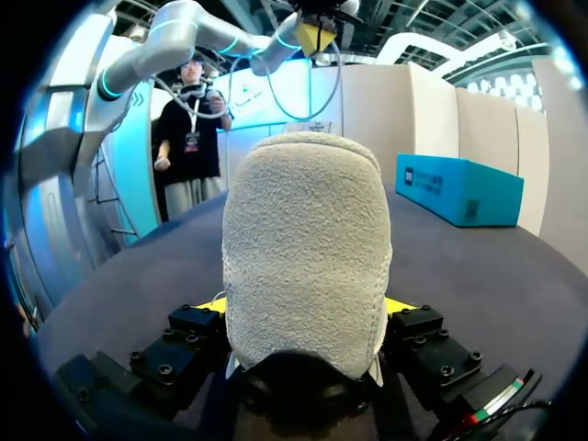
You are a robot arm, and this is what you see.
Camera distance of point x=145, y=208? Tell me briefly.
Point x=145, y=208 lies at roughly 175.9 cm from the camera.
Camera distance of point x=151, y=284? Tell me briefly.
Point x=151, y=284 lies at roughly 16.1 cm from the camera.
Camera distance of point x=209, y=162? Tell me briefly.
Point x=209, y=162 lies at roughly 100.9 cm from the camera.
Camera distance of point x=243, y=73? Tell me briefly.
Point x=243, y=73 lies at roughly 135.2 cm from the camera.
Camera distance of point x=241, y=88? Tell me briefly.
Point x=241, y=88 lies at roughly 141.7 cm from the camera.
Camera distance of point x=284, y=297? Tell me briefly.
Point x=284, y=297 lies at roughly 6.5 cm from the camera.
